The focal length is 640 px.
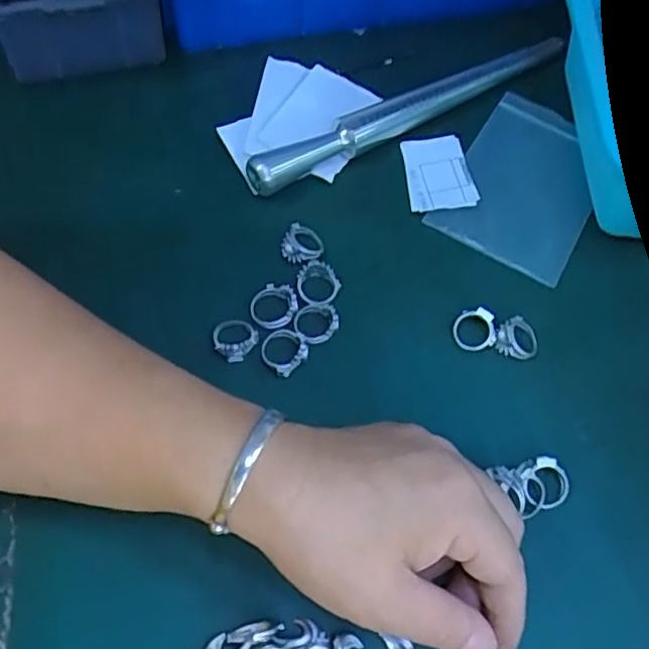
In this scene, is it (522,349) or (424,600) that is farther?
(522,349)

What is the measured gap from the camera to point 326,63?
1.309ft

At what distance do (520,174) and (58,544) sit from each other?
30.9cm

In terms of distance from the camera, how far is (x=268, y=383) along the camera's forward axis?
1.021ft

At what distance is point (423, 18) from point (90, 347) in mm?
306

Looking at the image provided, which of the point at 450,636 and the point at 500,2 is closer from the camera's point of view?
the point at 450,636

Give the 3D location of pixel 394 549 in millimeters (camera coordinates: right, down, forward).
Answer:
(23, 75, 214)

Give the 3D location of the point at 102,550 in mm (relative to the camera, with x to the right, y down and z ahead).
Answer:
(-92, 94, 265)

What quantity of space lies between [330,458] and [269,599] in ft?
0.24

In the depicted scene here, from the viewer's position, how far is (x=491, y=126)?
1.283 ft

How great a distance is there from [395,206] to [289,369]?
11.7 cm

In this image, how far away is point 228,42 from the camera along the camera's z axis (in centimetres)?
40.6

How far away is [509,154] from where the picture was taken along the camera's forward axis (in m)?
0.38

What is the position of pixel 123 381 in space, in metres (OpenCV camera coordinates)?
(-0.074, 0.021, 0.234)

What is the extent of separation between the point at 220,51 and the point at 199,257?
14.6cm

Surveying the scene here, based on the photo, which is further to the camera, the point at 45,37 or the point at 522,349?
the point at 45,37

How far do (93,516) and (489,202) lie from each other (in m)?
0.26

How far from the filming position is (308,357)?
0.32 metres

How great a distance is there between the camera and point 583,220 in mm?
364

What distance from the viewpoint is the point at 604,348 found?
0.33m

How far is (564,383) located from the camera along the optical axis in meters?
0.32

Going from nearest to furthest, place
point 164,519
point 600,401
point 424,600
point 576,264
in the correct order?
1. point 424,600
2. point 164,519
3. point 600,401
4. point 576,264

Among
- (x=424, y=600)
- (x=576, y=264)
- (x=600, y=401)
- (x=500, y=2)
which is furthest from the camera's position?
(x=500, y=2)
